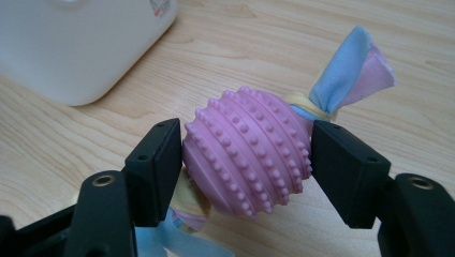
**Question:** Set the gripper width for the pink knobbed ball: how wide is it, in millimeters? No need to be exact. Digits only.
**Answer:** 47

